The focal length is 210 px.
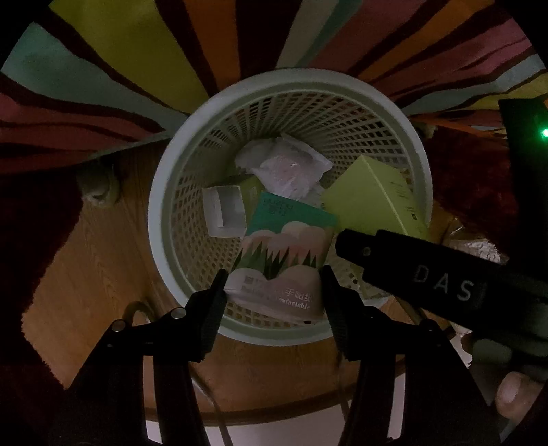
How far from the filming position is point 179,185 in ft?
0.459

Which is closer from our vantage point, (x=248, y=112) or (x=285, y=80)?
(x=285, y=80)

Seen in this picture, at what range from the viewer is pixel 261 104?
0.448 ft

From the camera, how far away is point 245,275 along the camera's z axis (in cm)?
9.8

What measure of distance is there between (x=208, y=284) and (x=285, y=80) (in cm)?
18.1

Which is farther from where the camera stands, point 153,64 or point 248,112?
point 248,112

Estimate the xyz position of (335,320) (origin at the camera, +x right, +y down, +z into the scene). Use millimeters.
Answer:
(27, 43, 84)

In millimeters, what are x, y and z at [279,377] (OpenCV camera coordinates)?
(18, 510, 561)

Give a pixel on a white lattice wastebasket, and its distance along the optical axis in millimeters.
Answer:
[161, 206], 124 millimeters

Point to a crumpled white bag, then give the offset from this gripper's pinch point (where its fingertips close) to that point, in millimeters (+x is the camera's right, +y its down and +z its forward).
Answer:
(287, 167), offset (16, -102, 122)

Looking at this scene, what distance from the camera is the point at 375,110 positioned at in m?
0.134

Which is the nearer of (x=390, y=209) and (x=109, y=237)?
(x=390, y=209)

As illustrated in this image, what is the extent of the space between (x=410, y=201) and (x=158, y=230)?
0.584 ft

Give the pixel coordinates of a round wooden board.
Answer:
[102,260]

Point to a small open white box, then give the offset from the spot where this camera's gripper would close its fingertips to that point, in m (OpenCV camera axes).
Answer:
(224,211), offset (-0.051, -0.047, 0.081)

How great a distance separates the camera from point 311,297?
0.317 ft

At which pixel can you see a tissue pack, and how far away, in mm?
[284,250], 107 mm

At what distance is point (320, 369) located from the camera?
1.919ft

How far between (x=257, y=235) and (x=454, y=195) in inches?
10.57

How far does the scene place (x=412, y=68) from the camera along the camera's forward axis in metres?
0.085

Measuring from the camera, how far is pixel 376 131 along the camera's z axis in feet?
0.545

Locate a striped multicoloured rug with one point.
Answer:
(137,52)

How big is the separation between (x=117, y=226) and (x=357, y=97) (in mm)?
445
